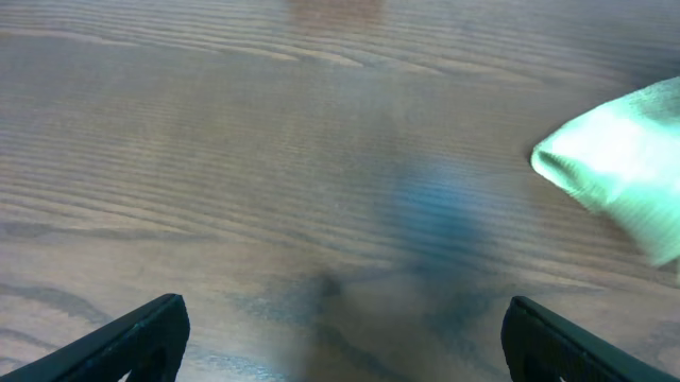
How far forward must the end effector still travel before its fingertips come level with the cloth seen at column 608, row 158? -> About 16.3 cm
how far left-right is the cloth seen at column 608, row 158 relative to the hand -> 19.3 cm right
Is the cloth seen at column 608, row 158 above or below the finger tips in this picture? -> Above
